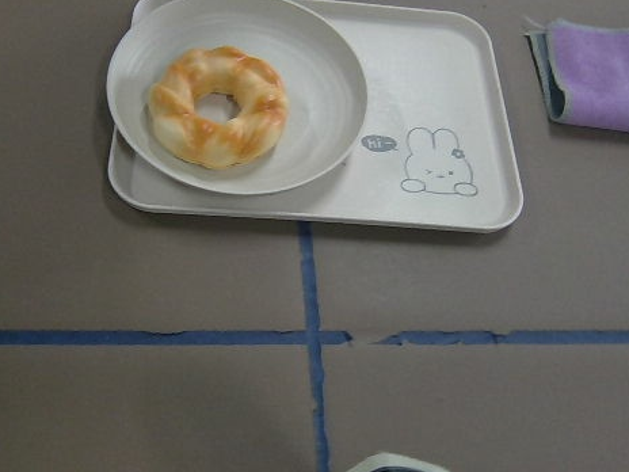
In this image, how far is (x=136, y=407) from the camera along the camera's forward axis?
1.257 ft

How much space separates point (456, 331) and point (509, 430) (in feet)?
0.232

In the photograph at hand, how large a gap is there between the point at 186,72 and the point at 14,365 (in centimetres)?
23.9

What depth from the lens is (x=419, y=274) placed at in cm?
45.7

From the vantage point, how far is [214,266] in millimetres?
435

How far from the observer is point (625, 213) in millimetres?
511

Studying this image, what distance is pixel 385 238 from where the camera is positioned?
467 millimetres

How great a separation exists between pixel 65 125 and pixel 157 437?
24.5 cm

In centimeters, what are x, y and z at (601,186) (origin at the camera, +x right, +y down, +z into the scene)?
(22.8, -3.9, 52.0)

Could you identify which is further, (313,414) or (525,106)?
(525,106)

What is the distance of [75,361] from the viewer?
0.390 m

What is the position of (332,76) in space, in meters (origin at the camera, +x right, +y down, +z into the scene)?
(0.015, -0.130, 0.518)

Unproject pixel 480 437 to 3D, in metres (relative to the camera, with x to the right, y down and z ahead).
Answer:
(0.105, 0.128, 0.410)

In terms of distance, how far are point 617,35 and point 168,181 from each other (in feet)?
1.405

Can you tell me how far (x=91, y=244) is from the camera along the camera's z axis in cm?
42.7

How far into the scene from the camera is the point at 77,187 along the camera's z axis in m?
0.446

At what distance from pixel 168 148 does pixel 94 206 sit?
68 millimetres

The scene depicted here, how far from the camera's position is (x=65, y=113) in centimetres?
47.4

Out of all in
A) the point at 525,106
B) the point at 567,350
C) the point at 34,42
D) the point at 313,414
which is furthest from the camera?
the point at 525,106

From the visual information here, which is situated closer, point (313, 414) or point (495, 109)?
point (313, 414)

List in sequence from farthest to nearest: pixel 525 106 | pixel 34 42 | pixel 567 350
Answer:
pixel 525 106 → pixel 34 42 → pixel 567 350

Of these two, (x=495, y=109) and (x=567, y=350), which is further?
(x=495, y=109)

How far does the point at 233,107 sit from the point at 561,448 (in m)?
0.331
